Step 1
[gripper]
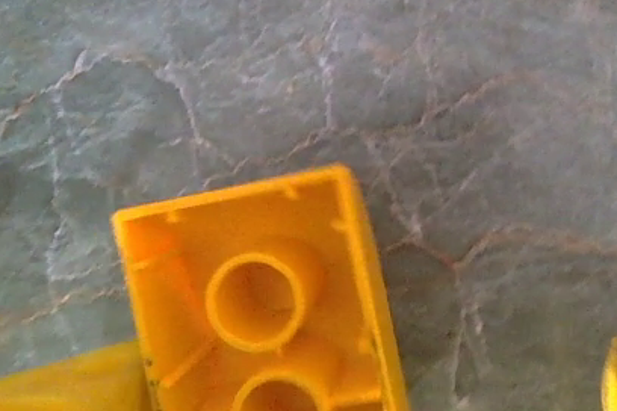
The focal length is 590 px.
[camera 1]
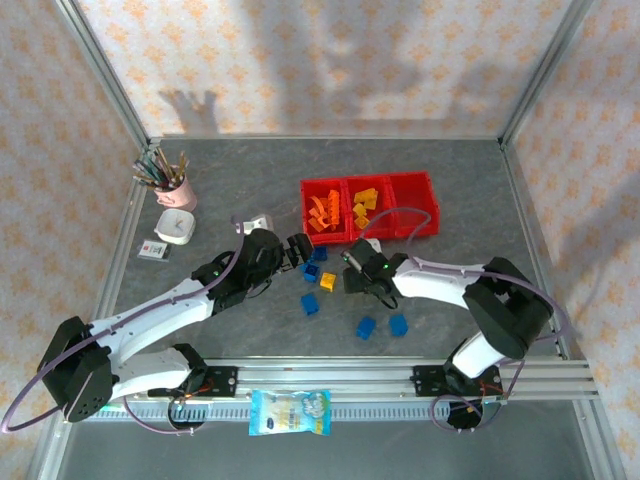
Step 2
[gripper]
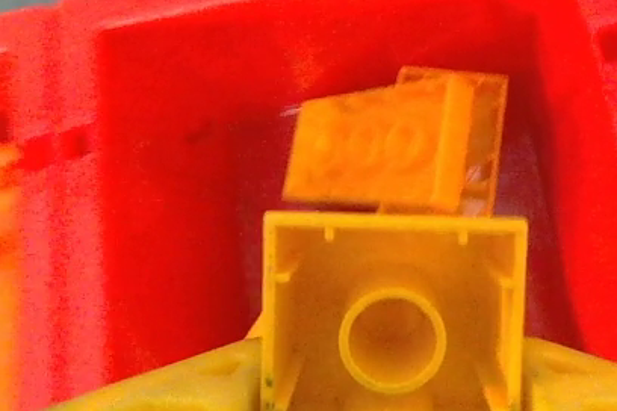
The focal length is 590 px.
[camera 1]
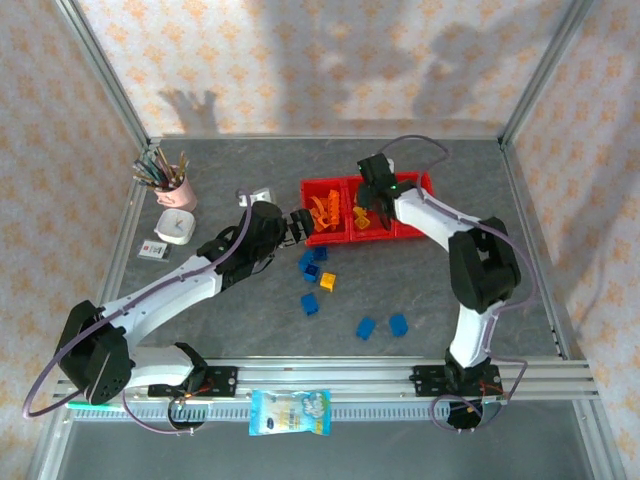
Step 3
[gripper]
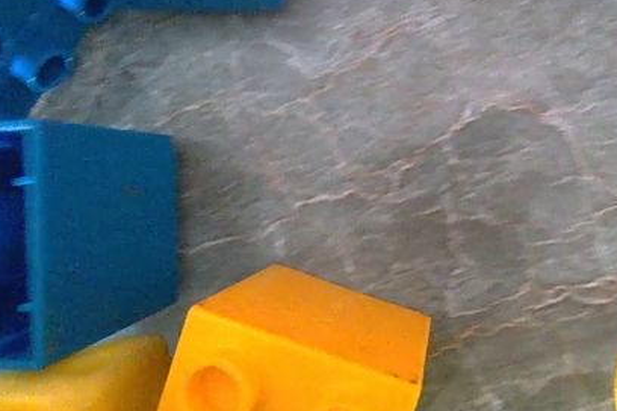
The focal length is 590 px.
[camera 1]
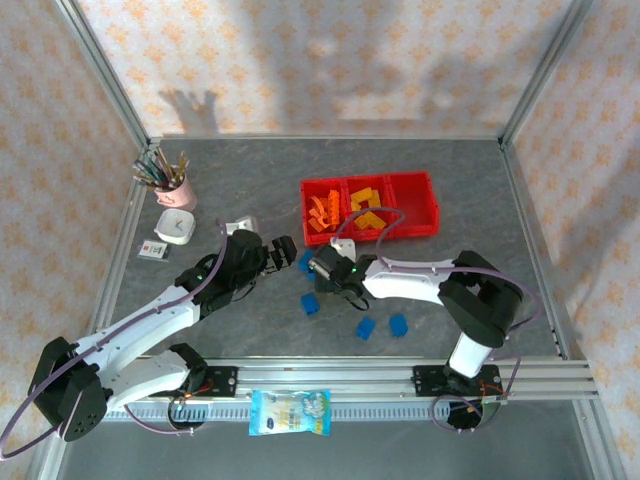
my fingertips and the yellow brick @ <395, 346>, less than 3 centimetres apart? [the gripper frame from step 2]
yes
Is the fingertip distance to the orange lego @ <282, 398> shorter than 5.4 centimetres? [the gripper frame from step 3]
yes
